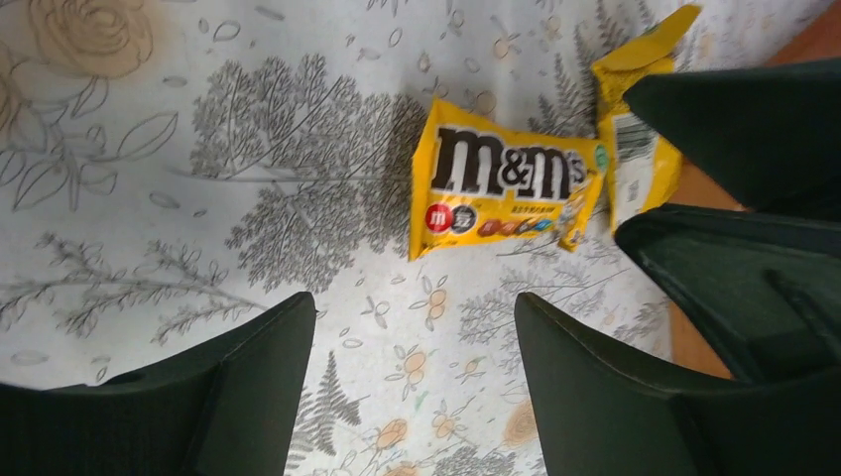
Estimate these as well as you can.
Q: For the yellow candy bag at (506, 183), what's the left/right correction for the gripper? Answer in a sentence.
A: The horizontal offset in the image from the tool tip to the yellow candy bag at (506, 183) is 3.8 cm to the right.
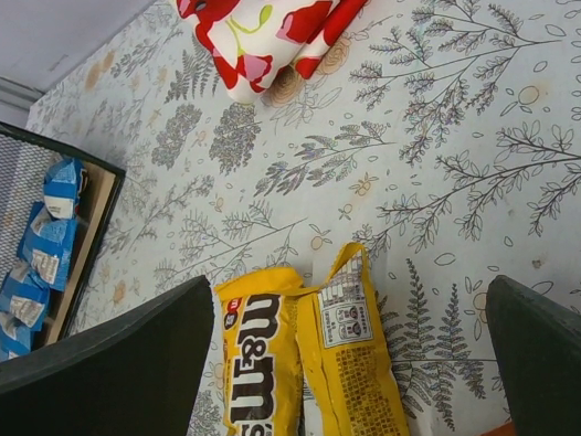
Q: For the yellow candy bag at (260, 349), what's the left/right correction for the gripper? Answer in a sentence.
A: The horizontal offset in the image from the tool tip to the yellow candy bag at (260, 349) is 4.7 cm to the left.
